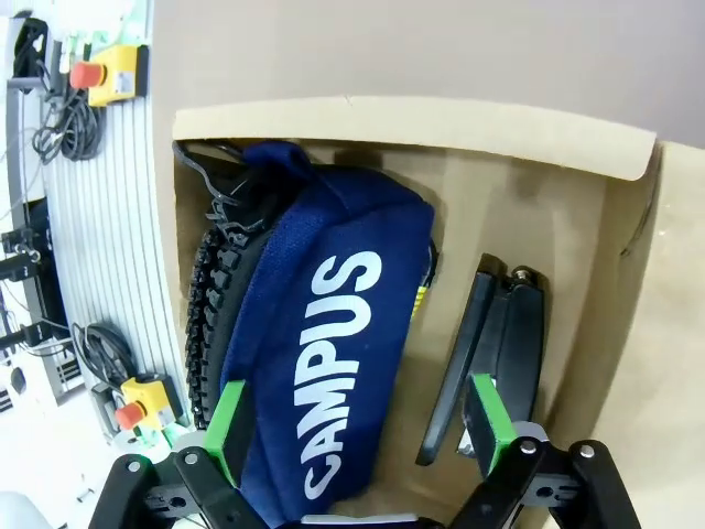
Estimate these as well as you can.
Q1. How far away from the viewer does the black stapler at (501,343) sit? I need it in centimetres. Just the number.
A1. 18.5

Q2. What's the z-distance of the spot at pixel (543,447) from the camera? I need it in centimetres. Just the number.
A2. 9.3

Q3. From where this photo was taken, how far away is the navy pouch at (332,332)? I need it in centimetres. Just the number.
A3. 17.4

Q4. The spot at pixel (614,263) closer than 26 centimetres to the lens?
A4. yes

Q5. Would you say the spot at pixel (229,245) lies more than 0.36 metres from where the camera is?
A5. no

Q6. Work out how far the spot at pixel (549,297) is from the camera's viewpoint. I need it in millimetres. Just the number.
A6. 186

